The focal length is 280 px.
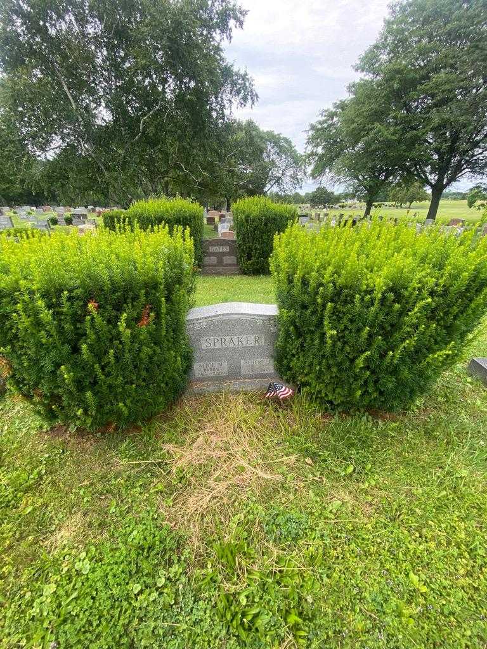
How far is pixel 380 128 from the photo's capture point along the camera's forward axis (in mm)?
17844

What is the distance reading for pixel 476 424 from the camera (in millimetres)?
2783

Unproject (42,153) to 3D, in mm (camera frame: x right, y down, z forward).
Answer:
(-11240, -9541, 15883)

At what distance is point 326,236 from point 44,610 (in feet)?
11.7

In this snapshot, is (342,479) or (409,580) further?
(342,479)

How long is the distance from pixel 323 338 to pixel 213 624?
1.95 m

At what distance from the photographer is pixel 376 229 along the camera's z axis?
301cm

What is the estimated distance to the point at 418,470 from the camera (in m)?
2.33

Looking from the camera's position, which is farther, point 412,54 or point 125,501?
point 412,54

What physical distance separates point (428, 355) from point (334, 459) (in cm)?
118

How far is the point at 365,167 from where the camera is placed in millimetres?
19797

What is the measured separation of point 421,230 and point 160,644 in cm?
395

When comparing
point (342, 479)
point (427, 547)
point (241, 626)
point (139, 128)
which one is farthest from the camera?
point (139, 128)

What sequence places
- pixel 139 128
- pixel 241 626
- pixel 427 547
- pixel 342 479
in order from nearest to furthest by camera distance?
pixel 241 626 < pixel 427 547 < pixel 342 479 < pixel 139 128

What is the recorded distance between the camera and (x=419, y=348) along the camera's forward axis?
240cm

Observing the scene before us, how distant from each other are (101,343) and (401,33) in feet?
85.8

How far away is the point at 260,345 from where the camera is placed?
306cm

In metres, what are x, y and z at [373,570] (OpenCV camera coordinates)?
(0.80, 1.51, 1.75)

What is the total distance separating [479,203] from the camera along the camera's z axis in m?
23.9

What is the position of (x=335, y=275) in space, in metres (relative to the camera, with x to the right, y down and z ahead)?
(0.72, -0.38, 2.22)

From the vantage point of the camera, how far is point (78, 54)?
14398 mm

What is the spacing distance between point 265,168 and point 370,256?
35795 millimetres
